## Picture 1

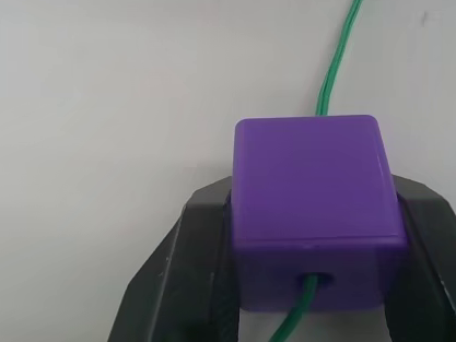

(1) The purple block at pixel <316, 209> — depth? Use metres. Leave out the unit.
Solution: 0.072
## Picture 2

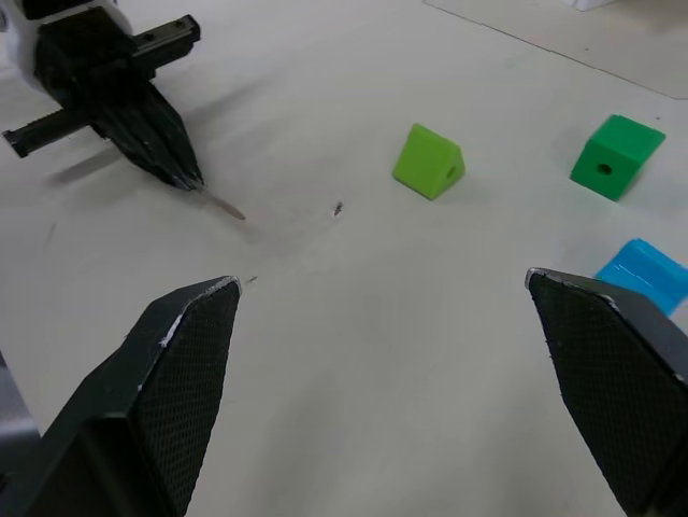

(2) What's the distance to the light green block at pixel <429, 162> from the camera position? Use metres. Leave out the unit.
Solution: 0.224
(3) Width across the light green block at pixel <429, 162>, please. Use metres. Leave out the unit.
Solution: 0.035
